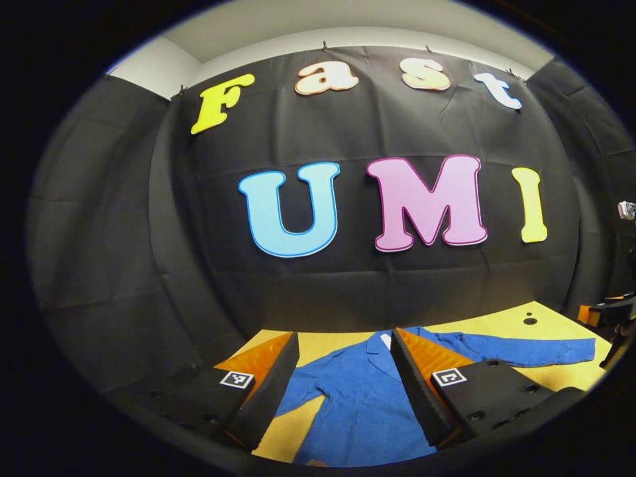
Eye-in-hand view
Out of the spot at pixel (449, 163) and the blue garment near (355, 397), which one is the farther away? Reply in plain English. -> Of the spot at pixel (449, 163) and the blue garment near (355, 397), the more remote from the camera is the spot at pixel (449, 163).
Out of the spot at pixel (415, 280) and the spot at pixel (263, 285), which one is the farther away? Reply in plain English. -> Of the spot at pixel (415, 280) and the spot at pixel (263, 285), the more remote from the camera is the spot at pixel (263, 285).
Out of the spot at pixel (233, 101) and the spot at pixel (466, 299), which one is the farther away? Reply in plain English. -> Of the spot at pixel (233, 101) and the spot at pixel (466, 299), the more remote from the camera is the spot at pixel (233, 101).
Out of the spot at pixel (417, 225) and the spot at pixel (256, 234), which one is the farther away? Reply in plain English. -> Of the spot at pixel (417, 225) and the spot at pixel (256, 234), the more remote from the camera is the spot at pixel (256, 234).
